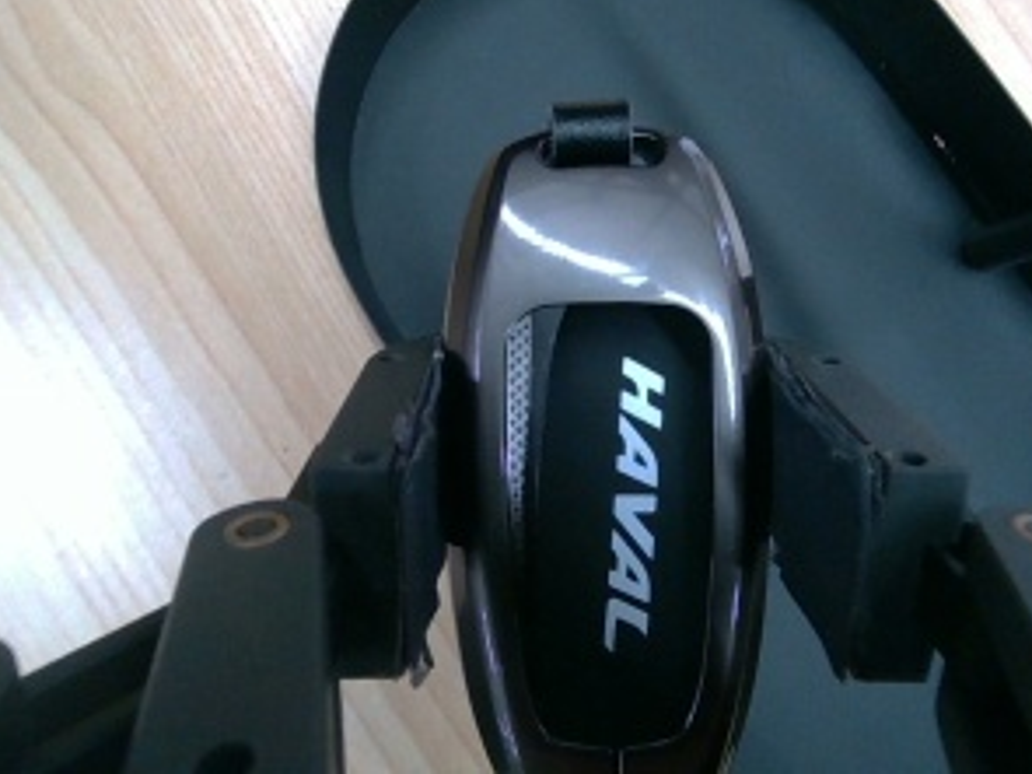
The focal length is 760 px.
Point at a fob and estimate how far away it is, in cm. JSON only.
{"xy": [603, 323], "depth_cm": 8.2}
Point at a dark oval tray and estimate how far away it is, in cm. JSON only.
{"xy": [778, 47], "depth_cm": 20.9}
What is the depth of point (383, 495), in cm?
6.7
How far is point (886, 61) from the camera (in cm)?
20.4
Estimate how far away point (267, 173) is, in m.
0.21
